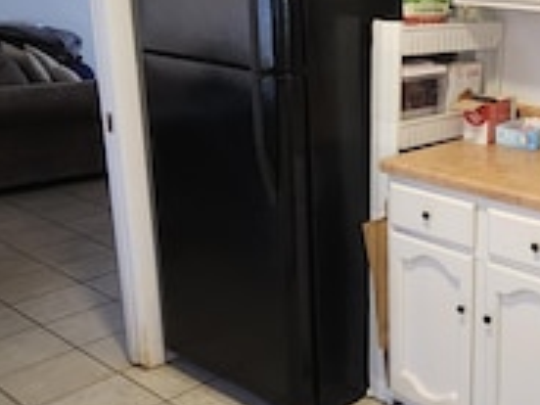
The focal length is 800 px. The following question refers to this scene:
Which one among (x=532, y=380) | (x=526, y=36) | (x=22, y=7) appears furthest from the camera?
(x=22, y=7)

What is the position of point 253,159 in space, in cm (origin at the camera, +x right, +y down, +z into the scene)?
(-3, -12, 243)

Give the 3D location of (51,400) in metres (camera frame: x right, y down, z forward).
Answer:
(-0.64, 0.62, 2.94)

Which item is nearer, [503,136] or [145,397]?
[503,136]

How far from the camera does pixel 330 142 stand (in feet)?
7.80

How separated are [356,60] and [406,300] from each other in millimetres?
719

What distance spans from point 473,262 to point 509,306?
0.49 feet

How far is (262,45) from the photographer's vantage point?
227 cm

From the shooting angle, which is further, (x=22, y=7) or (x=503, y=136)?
(x=22, y=7)

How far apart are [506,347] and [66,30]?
5378 mm

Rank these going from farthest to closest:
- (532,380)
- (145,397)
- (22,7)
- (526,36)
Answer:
(22,7) > (145,397) > (526,36) > (532,380)

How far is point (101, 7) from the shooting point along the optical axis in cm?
270

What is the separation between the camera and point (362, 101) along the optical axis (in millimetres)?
2413

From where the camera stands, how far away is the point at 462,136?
8.12 feet

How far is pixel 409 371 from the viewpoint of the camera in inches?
95.3

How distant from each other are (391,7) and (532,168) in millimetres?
660

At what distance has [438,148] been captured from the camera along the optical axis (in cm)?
237

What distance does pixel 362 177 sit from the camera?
8.18 ft

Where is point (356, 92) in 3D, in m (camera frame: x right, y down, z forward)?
(0.26, -0.32, 2.40)

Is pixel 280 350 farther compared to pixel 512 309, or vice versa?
pixel 280 350

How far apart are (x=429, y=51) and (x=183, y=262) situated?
1.09m

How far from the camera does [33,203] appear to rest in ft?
16.8

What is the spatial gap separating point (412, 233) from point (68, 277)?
211cm
